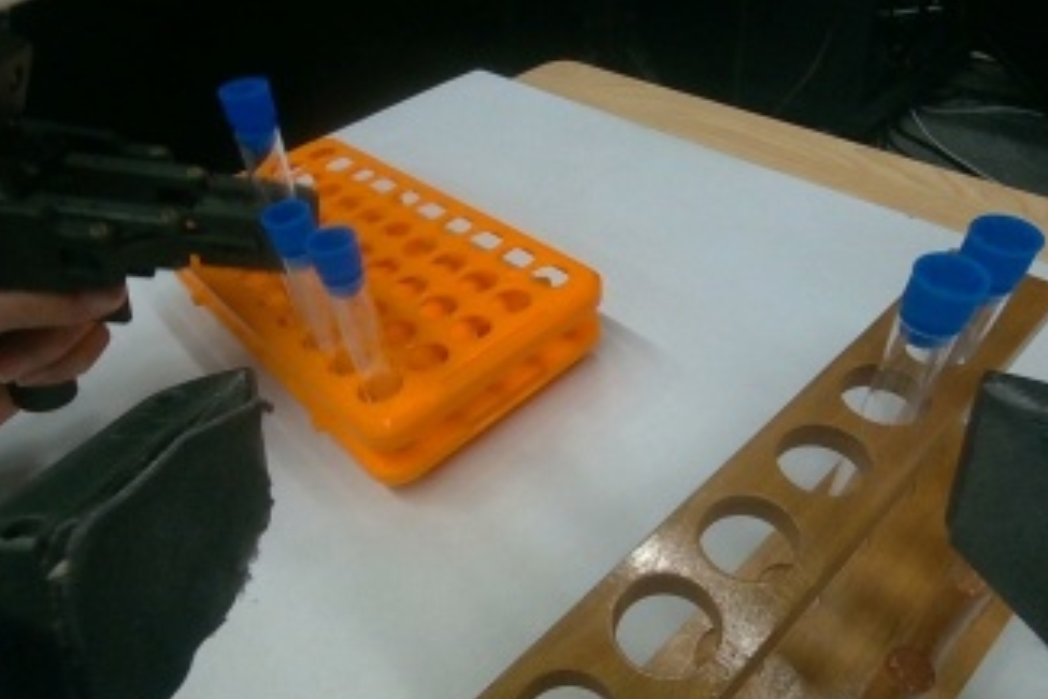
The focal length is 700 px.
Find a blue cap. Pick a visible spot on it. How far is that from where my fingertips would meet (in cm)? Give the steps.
Where the fingertips would meet: at (589, 397), depth ≈ 11.2 cm
Blue cap: at (1004, 243), depth ≈ 16.7 cm
Ahead = object depth - fingertip depth = 16.7 - 11.2 = 5.5 cm
Right of the fingertips ≈ 10.4 cm
Down from the fingertips ≈ -3.4 cm
Total distance = sqrt(ahead^2 + right^2 + down^2) = sqrt(5.5^2 + 10.4^2 + (-3.4)^2) = 12.2 cm
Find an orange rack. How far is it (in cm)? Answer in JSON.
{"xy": [485, 301], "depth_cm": 29.8}
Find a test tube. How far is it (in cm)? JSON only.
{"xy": [333, 246], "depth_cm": 22.5}
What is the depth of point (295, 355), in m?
0.286
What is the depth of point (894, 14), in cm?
151.5
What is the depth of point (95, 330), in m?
0.280
